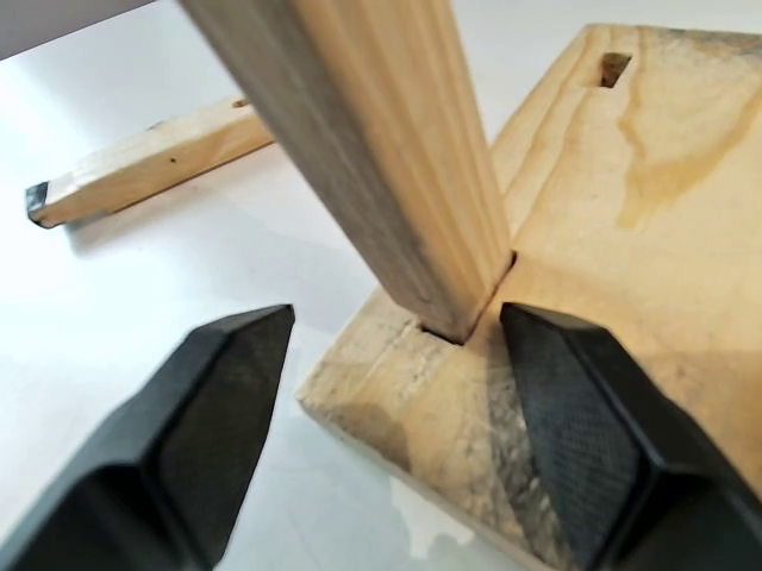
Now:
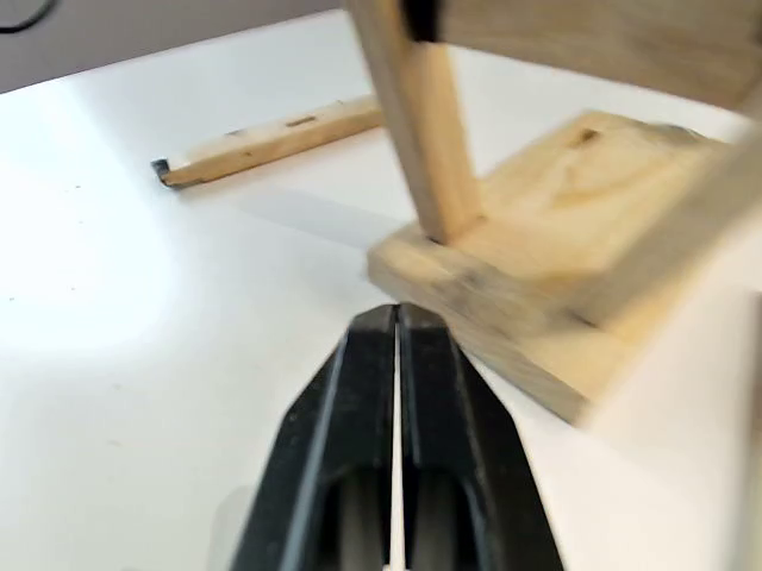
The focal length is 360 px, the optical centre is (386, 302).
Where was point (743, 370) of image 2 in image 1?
out of view
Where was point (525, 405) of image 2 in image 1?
out of view
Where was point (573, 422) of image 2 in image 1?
out of view
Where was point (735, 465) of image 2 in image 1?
out of view
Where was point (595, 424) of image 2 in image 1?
out of view
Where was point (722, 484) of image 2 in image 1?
out of view
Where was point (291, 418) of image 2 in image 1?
on the gripper
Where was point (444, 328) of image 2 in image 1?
on the gripper
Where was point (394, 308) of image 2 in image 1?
on the gripper
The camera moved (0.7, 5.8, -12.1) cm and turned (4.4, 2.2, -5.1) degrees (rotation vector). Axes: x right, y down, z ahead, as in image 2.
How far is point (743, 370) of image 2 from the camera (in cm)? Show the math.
In image 1: out of view, so can't triangulate
Depth ≈ 16.1 cm
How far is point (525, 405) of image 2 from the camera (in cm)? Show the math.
In image 1: out of view, so can't triangulate
Depth ≈ 16.2 cm
